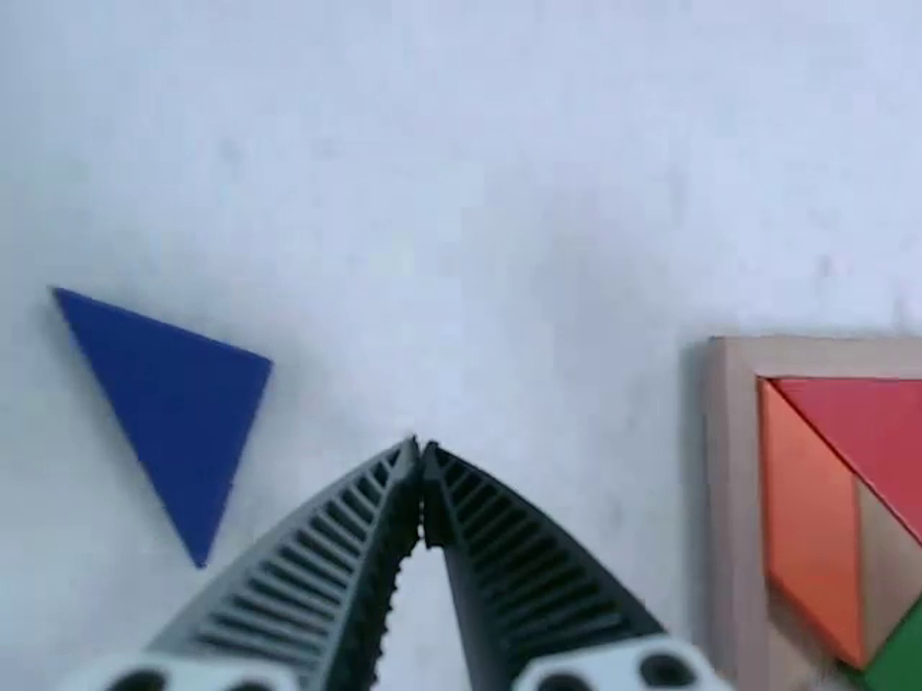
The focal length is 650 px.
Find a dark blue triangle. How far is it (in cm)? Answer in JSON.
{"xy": [166, 398], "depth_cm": 13.6}
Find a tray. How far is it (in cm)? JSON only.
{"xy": [726, 490], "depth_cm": 15.7}
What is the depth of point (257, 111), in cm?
15.0
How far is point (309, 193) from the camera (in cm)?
15.0
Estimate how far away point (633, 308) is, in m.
0.162
